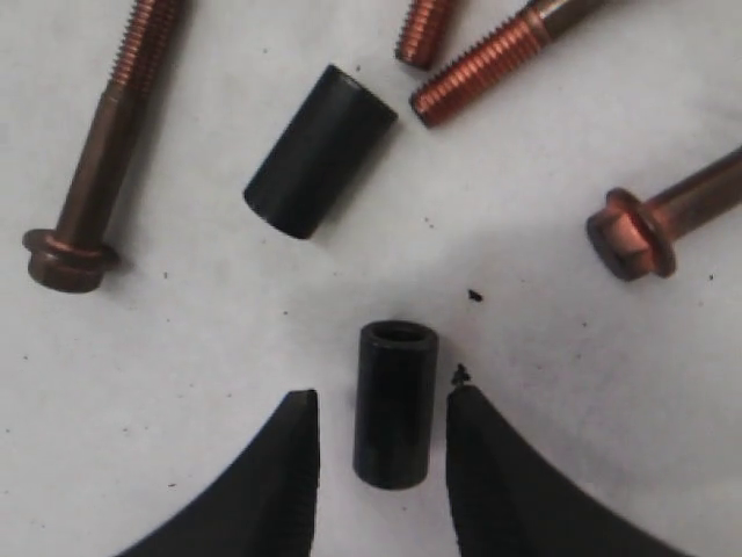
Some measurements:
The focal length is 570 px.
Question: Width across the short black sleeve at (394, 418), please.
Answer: I'd estimate 1.7 cm.

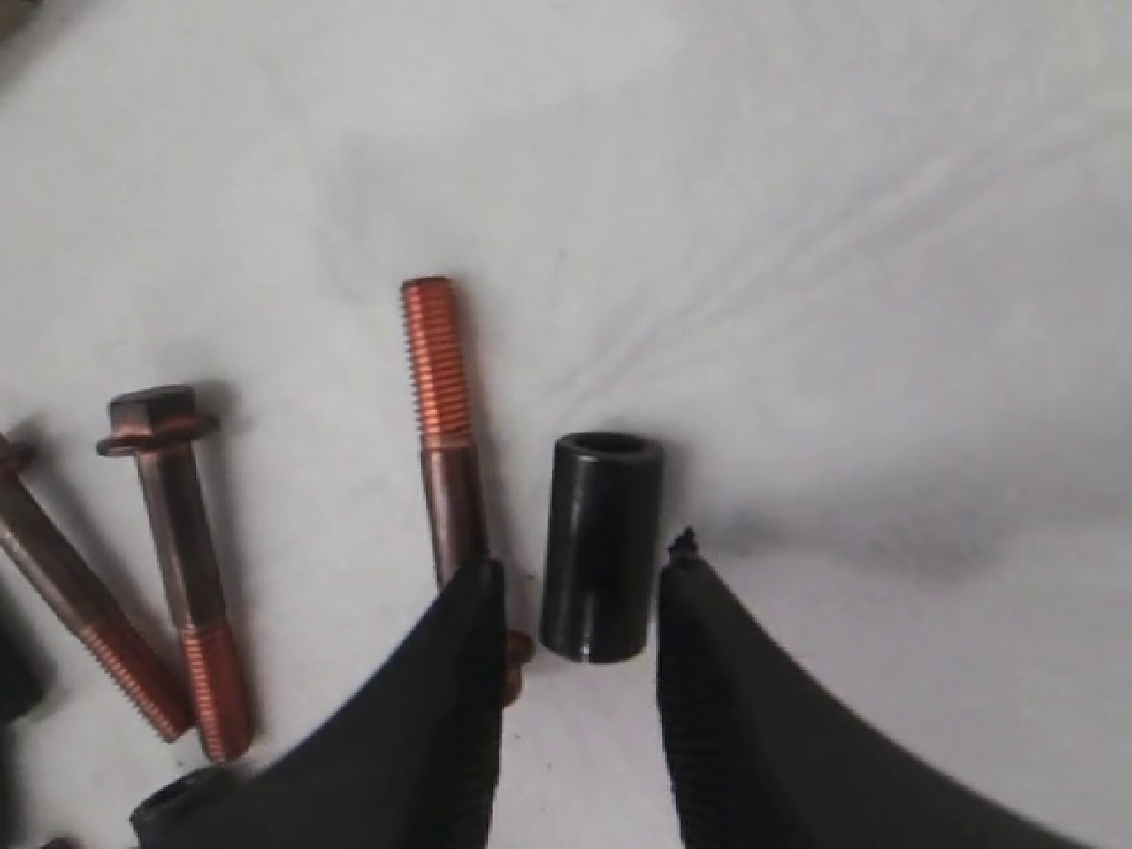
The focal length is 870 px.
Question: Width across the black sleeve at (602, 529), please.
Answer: I'd estimate 1.8 cm.

